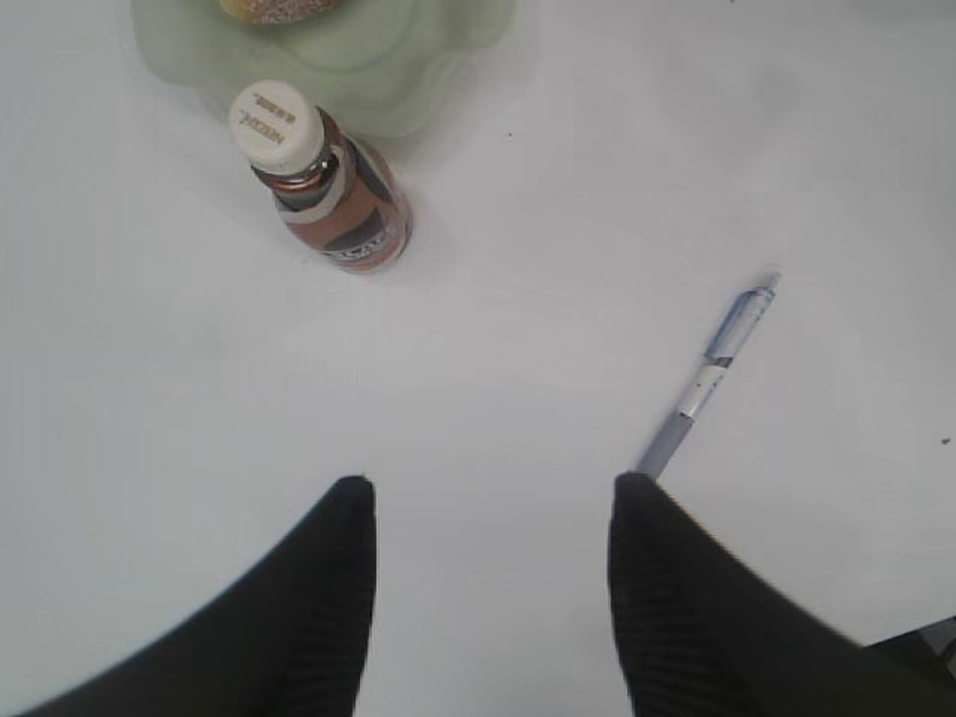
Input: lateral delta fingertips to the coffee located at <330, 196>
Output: Looks like 67mm left.
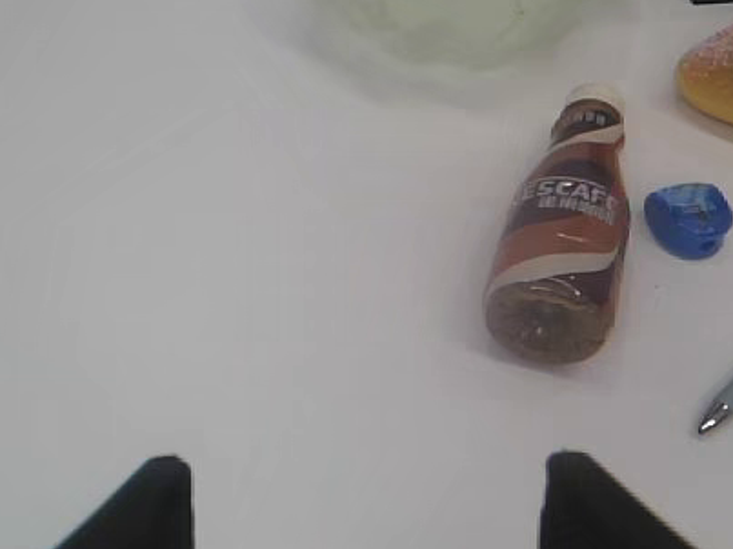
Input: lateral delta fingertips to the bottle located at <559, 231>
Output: Looks like 87mm right.
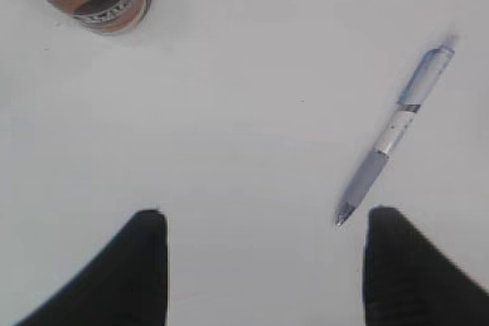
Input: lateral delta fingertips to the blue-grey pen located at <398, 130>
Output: Looks like 90mm right.
